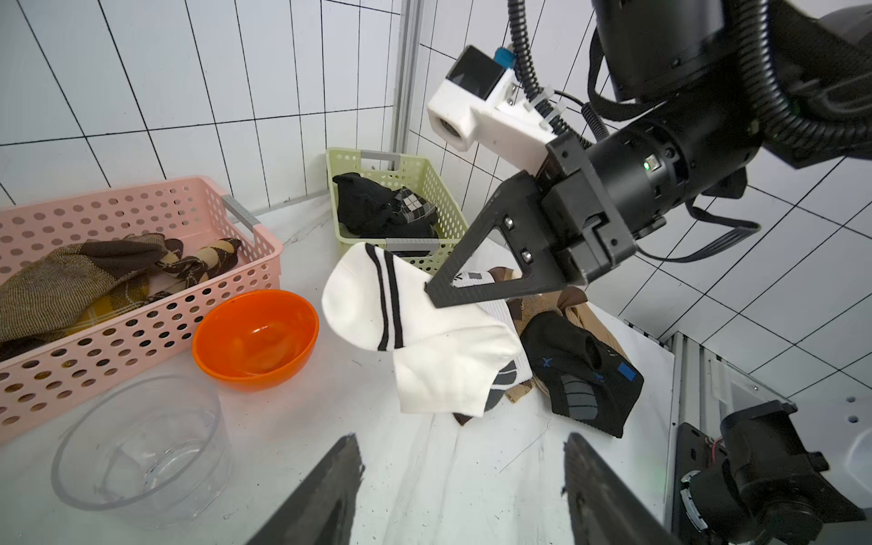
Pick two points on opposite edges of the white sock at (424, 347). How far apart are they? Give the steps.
Physical span ≈ 12.5 cm
Edges: (325, 286), (489, 388)
Span in pixels = √((489 - 325)² + (388 - 286)²) = 193 px
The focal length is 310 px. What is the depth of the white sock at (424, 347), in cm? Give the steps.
Distance = focal length · physical span / span in pixels = 310 · 12.5 / 193 = 20.1 cm
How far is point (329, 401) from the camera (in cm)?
33.3
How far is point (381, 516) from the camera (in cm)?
27.7
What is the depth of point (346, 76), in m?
0.589
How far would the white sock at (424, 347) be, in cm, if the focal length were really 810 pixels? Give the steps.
Distance = focal length · physical span / span in pixels = 810 · 12.5 / 193 = 52.5 cm
